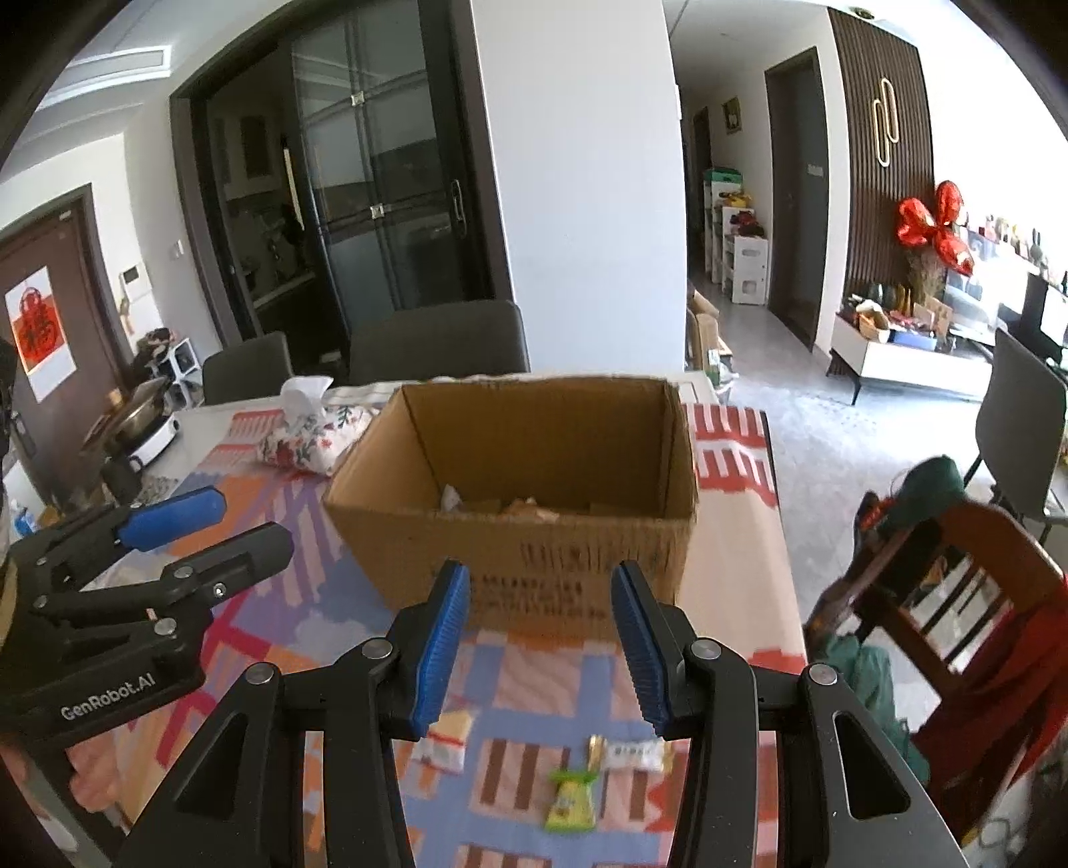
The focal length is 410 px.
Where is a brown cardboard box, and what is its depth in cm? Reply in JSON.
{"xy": [591, 447], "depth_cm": 34.7}
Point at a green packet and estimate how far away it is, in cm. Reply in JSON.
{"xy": [573, 806], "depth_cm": 18.9}
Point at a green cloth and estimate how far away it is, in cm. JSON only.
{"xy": [862, 664], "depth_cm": 29.5}
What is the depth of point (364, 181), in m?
1.192
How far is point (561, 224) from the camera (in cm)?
115.4
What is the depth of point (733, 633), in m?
0.280
